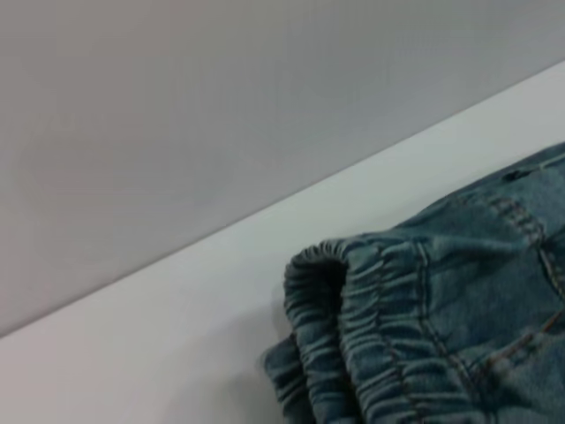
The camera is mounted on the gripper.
* **the point at (x=454, y=162) ↔ the point at (x=380, y=79) distance (centimetres):** 7.3
* **the point at (x=53, y=369) ↔ the point at (x=319, y=212) distance (centimetres):** 17.0
* **the point at (x=206, y=354) ↔ the point at (x=27, y=101) distance (centimetres):** 14.5
